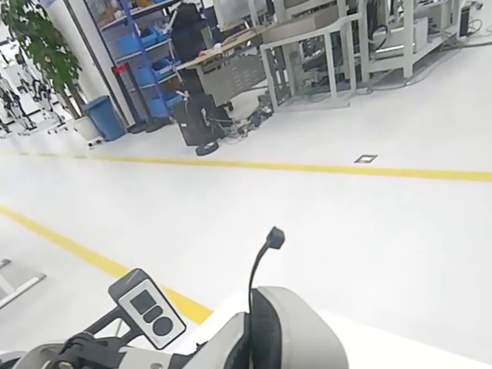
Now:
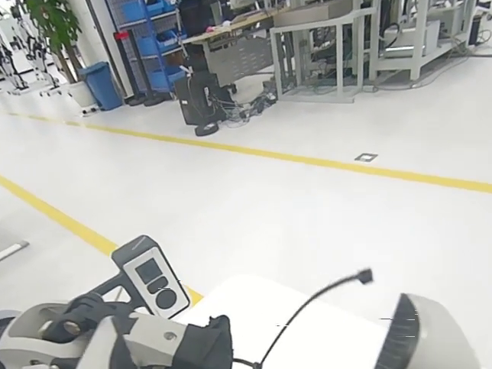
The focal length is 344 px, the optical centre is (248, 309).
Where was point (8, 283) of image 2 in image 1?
[29, 315]
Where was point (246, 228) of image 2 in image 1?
[252, 240]
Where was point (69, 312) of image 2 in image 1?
[63, 352]
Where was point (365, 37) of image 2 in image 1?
[354, 42]
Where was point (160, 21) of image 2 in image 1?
[155, 51]
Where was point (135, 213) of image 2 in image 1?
[145, 236]
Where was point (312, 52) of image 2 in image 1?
[303, 62]
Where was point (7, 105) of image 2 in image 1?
[18, 146]
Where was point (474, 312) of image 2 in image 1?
[491, 304]
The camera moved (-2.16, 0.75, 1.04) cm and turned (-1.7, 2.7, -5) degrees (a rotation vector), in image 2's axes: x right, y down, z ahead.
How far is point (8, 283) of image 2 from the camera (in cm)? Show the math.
Same point in image 1: (29, 315)
Lens distortion: small
Without the rotation = (29, 315) rotated by (1.7, -2.7, 5) degrees = (6, 284)
Parallax in x = 6 - 8 = -2 px, too small to triangulate
Depth ≈ 210.7 cm
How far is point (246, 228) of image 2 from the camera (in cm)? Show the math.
Same point in image 1: (252, 240)
Lens distortion: small
Without the rotation = (252, 240) rotated by (1.7, -2.7, 5) degrees = (242, 229)
Parallax in x = 242 - 246 = -4 px, too small to triangulate
Depth ≈ 204.6 cm
